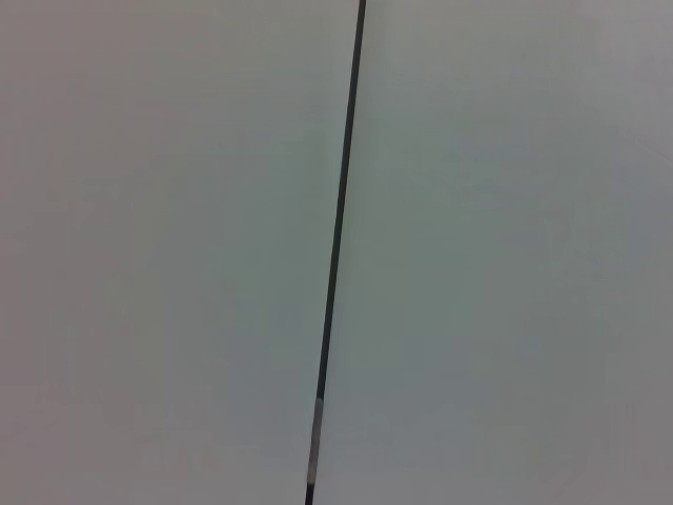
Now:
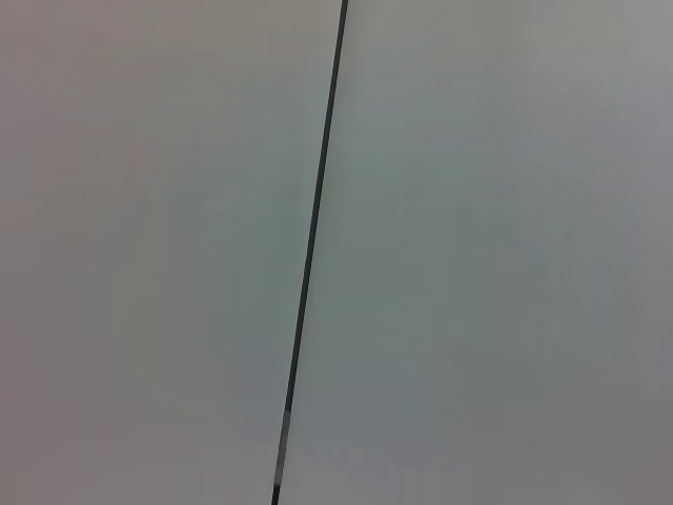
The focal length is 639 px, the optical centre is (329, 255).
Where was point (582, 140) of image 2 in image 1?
[665, 62]
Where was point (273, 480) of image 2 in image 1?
[306, 478]
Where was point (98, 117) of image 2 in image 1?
[79, 54]
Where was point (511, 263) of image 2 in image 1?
[583, 214]
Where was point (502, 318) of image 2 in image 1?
[573, 280]
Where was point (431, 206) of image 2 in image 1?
[484, 149]
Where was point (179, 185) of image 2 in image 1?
[179, 133]
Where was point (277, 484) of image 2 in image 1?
[310, 483]
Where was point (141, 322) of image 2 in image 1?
[141, 298]
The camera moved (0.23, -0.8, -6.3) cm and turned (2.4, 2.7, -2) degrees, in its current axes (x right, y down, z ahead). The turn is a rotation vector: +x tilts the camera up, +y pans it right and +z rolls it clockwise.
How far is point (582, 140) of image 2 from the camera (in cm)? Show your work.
In image 1: (665, 62)
Lens distortion: small
With the camera's turn undone = (665, 62) rotated by (-2.4, -2.7, 2) degrees = (630, 106)
Disparity in x = 630 - 582 = 48 px
Pixels from centre = 630 - 329 = 301 px
Depth = (focal length * move right - pixels from centre * move ahead) / disparity = (639 * 0.23 - 301 * (-6.3)) / 48 = (146.97 - (-1896.3)) / 48 = 2043.27 / 48 = 42.6 cm
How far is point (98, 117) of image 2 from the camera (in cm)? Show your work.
In image 1: (79, 54)
Lens distortion: small
With the camera's turn undone = (79, 54) rotated by (-2.4, -2.7, 2) degrees = (54, 70)
Disparity in y = 70 - 117 = -47 px
Pixels from centre = 70 - 255 = -185 px
Depth = (focal length * move down - pixels from centre * move ahead) / disparity = (639 * (-0.8) - (-185) * (-6.3)) / (-47) = (-511.2 - 1165.5) / (-47) = -1676.7 / (-47) = 35.7 cm
